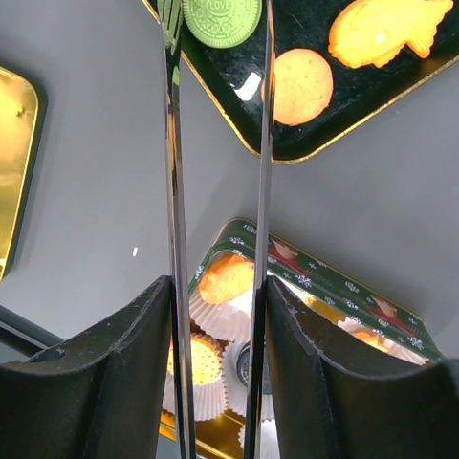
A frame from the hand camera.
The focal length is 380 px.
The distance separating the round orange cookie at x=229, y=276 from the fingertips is 109 millimeters.
